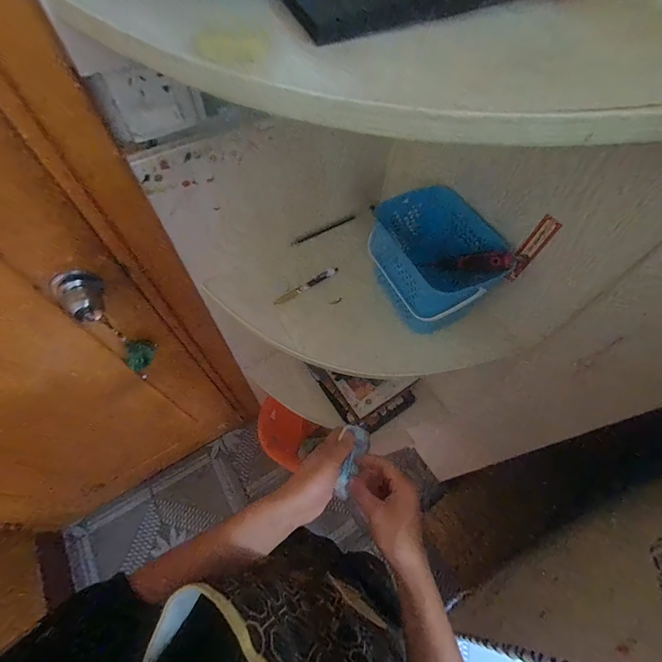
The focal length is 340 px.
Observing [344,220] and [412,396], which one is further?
[412,396]

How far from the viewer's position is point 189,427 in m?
1.19

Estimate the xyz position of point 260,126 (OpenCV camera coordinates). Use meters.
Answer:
(-0.101, -0.293, 0.481)

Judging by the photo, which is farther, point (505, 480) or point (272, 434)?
point (272, 434)

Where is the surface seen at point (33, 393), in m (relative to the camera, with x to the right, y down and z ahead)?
(-0.697, 0.147, 0.787)

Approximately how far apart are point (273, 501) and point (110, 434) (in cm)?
88.9

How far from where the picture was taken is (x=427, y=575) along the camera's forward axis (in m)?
0.35

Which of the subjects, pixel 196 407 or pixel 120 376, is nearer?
pixel 120 376

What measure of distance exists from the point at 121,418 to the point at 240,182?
0.85 meters

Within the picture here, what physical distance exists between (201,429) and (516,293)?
1.09 meters

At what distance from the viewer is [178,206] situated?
498 millimetres

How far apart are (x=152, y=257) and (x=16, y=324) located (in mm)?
330

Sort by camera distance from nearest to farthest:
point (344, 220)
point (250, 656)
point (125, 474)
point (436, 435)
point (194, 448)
point (250, 656)
point (344, 220)
point (436, 435)
point (125, 474)
point (194, 448)

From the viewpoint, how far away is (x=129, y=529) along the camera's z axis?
1.19m

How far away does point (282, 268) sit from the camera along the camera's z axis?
0.70 meters

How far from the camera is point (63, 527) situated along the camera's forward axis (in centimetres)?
108.6

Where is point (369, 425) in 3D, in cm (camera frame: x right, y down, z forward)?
(10.1, 24.9, 88.6)

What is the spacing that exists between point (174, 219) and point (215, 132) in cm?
13.9

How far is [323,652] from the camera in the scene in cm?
27.2

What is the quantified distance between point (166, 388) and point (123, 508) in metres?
0.53

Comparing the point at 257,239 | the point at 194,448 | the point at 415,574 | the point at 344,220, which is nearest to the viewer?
the point at 415,574

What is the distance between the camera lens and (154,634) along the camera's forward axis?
0.23 metres

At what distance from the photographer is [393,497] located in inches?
15.04
